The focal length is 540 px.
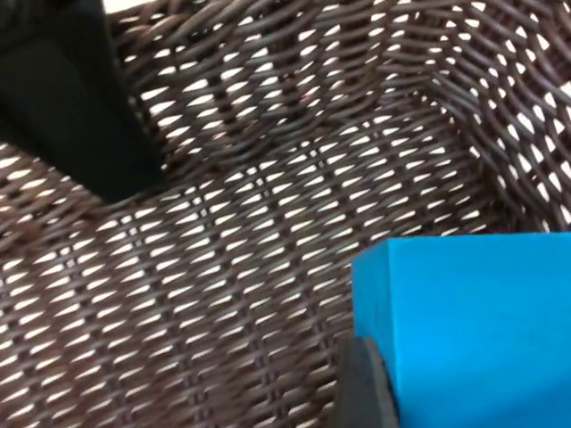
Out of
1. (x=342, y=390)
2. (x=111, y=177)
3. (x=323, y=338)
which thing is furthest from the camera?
(x=323, y=338)

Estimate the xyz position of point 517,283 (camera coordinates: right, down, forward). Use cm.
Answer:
(4.3, 1.0, 10.1)

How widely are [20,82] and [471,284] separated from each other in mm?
113

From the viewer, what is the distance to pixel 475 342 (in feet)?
0.325

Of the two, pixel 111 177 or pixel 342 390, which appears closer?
pixel 342 390

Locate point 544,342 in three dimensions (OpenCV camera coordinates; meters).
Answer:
(0.047, 0.021, 0.100)

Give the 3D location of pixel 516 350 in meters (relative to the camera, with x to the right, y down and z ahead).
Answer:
(0.042, 0.022, 0.099)

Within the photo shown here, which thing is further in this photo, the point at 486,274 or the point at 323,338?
the point at 323,338

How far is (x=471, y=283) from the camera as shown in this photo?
0.101 metres

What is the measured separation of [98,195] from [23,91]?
0.156 feet

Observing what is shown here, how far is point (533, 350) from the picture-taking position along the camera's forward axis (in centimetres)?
9.9

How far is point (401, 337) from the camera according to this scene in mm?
99

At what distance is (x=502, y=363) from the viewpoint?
0.099 meters

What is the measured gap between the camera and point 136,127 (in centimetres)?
15.9

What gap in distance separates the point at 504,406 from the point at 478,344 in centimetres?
1.2

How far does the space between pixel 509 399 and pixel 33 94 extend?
0.127 m

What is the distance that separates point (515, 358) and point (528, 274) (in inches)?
0.61

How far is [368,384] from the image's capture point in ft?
0.308

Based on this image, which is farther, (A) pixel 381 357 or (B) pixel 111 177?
(B) pixel 111 177

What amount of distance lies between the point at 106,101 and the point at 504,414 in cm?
12.1

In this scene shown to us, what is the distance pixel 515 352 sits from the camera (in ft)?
0.325

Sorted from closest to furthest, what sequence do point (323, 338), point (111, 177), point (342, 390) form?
1. point (342, 390)
2. point (111, 177)
3. point (323, 338)

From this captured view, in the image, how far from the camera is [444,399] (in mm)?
98
